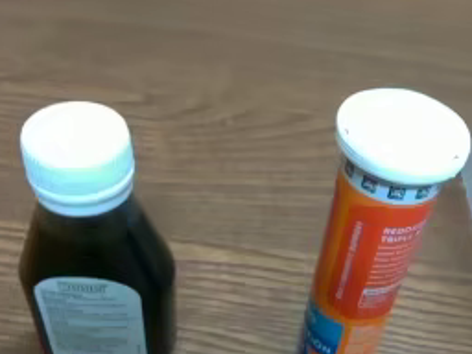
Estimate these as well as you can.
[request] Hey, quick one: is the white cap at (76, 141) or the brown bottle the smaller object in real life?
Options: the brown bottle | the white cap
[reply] the white cap
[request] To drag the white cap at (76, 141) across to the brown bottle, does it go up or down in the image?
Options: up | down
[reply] down
